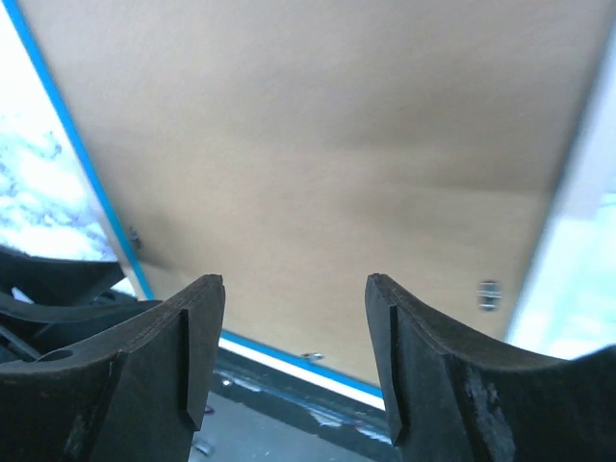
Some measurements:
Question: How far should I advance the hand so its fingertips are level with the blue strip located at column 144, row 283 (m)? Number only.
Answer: 0.130

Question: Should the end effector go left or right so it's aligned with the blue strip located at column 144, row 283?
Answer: left

